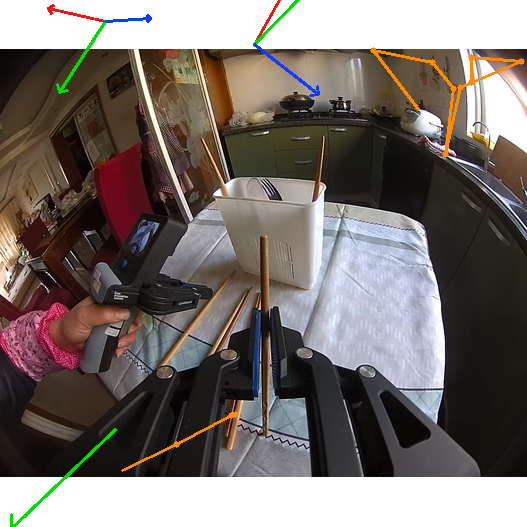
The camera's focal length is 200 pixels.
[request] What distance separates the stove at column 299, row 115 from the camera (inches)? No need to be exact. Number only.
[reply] 57
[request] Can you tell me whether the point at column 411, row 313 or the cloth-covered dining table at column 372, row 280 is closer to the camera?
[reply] point at column 411, row 313
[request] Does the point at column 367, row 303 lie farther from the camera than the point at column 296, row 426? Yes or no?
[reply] yes
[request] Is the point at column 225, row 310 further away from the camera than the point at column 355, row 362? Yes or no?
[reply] yes
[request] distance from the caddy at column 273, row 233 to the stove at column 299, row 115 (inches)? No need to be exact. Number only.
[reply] 71
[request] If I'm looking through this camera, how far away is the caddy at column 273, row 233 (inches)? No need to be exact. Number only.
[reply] 10
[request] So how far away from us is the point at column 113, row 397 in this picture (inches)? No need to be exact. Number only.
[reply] 9
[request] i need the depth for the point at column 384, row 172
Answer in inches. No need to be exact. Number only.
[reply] 48
